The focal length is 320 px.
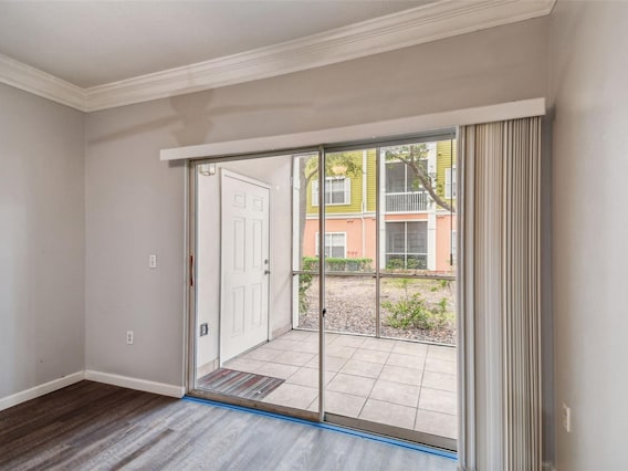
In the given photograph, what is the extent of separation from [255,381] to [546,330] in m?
2.34

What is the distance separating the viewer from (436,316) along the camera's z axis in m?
3.77

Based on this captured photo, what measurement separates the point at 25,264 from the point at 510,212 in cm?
362

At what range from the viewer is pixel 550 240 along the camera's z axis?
171 centimetres

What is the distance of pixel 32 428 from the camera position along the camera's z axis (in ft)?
7.61

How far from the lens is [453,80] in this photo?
1948mm

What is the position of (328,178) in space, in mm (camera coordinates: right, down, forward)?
(134, -492, 2759)

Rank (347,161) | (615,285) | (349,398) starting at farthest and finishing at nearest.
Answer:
(347,161)
(349,398)
(615,285)

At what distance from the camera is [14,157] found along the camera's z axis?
2688 mm

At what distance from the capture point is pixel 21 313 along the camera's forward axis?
2.72m

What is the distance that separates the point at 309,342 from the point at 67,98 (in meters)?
3.24

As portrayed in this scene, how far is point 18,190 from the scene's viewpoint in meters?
2.70

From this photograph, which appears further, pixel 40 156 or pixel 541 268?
pixel 40 156

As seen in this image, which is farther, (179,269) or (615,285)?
(179,269)

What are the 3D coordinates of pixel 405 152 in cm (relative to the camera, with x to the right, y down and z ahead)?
(101, -92, 346)

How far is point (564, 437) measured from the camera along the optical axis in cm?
152

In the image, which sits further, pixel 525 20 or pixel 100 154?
pixel 100 154

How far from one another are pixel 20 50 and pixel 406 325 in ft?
14.3

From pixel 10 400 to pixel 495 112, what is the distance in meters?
4.01

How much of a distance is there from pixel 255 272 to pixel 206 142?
4.59ft

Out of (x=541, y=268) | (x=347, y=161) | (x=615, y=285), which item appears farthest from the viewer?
(x=347, y=161)

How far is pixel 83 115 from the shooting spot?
318 cm

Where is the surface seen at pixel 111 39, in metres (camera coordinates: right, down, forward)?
(-1.41, -1.37, 2.29)
